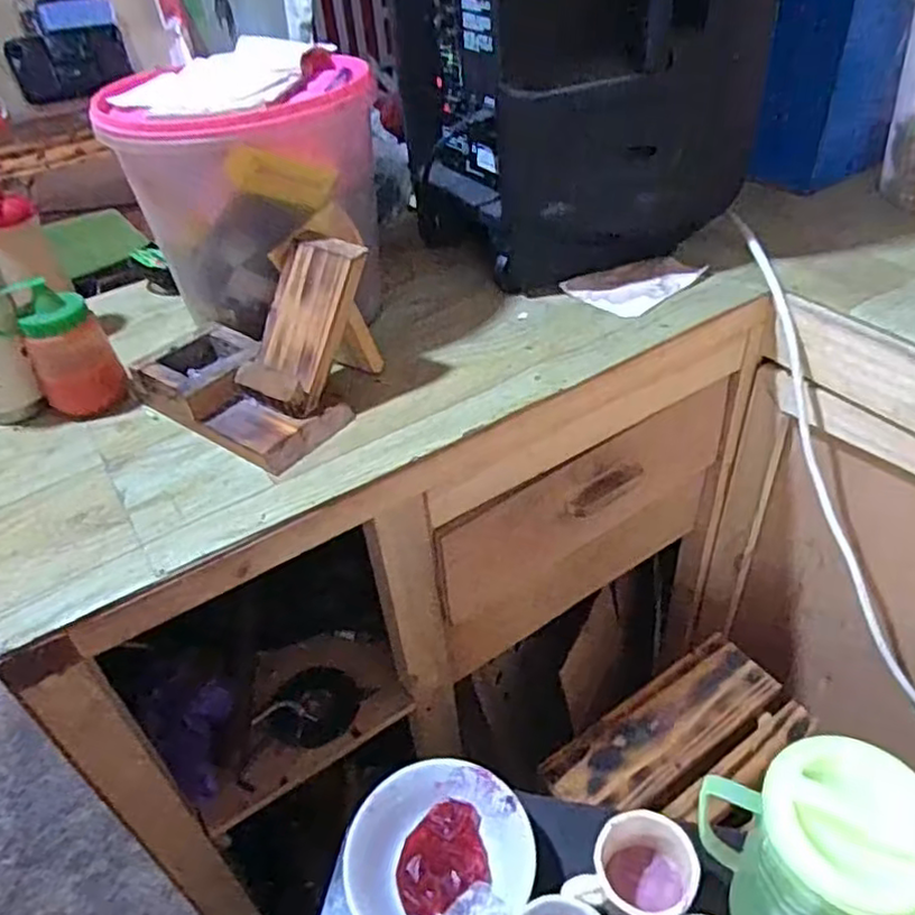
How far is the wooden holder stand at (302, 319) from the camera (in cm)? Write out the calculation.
Edges: (145, 404), (356, 227)
Physical span: about 25.6 cm
Span in the image = sqrt((356 - 145)^2 + (404 - 227)^2) = 275 px
Focal length: about 710 px
Depth = focal length * physical span / span in the image = 710 * 25.6 / 275 = 66.1 cm
